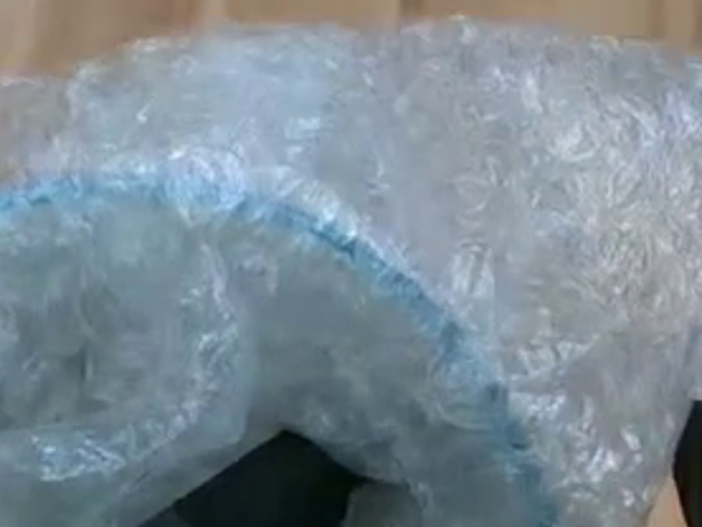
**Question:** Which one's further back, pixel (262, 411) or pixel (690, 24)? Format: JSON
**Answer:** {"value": "pixel (690, 24)"}

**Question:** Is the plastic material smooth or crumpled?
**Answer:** Crumpled

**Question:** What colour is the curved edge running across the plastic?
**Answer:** Light blue

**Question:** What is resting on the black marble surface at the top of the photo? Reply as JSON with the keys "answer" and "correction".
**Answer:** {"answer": "clear plastic wrap", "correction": "The surface at the top looks like light brown wood, not black marble."}

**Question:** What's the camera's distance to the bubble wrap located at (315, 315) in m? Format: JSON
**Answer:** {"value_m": 0.087}

